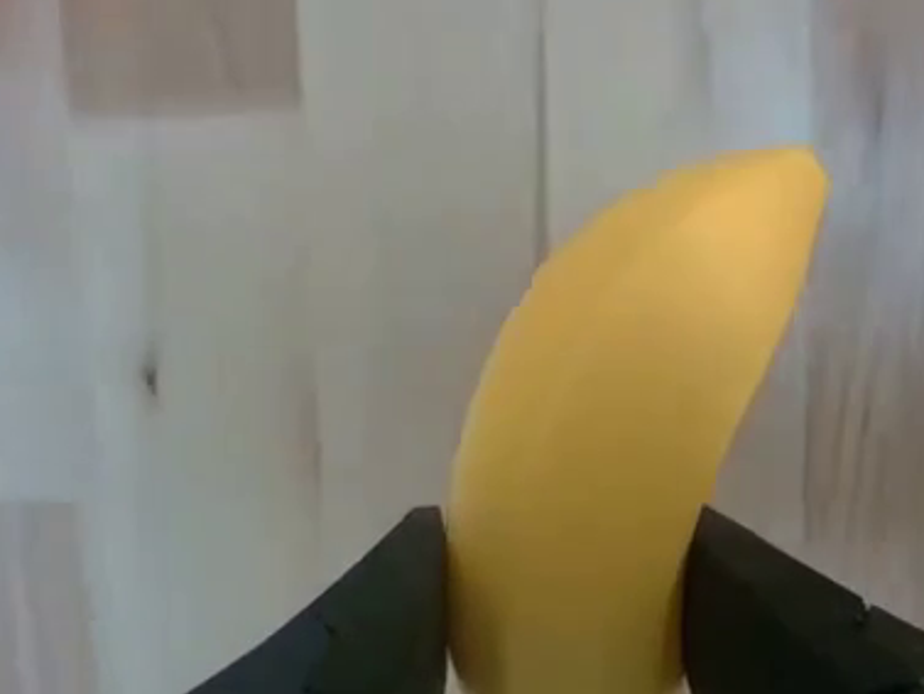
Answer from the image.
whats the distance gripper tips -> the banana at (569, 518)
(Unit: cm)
approx. 2.0 centimeters

